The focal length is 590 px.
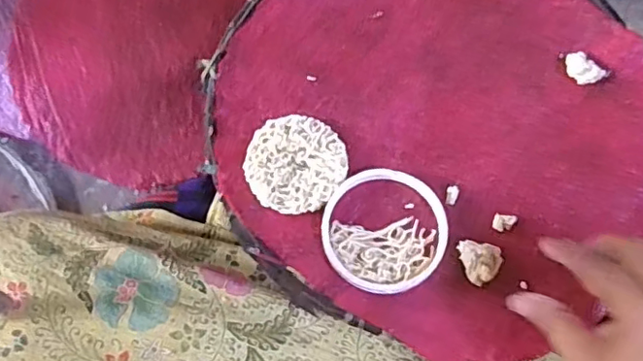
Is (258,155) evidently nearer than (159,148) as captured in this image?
Yes

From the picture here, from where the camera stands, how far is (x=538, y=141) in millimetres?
447

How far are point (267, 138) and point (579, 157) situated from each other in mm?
231

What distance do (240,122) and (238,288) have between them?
0.435 feet

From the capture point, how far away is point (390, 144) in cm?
44.4

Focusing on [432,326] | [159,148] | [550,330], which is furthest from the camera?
[159,148]

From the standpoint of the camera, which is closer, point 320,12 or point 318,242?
point 318,242

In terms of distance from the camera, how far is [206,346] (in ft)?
1.46

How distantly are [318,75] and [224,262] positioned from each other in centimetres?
17.7

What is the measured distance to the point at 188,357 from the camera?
44.1cm

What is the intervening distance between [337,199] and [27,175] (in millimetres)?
399

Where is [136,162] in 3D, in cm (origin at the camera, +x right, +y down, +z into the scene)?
(-20.5, -2.0, 65.5)

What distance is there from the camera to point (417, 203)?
431 millimetres

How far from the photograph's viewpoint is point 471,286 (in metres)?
0.40

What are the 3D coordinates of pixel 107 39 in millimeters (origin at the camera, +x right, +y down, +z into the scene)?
(-243, -160, 672)

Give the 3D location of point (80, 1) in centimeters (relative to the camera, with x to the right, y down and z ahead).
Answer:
(-27.8, -20.6, 68.2)

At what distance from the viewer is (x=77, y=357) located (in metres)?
0.44

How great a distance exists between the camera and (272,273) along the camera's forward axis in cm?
41.0

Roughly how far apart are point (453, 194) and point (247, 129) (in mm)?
159

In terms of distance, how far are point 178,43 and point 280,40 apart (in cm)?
24.8

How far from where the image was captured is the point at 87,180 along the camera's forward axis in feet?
2.13

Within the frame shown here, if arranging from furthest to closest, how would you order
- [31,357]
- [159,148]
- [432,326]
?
[159,148], [31,357], [432,326]

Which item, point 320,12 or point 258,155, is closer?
point 258,155
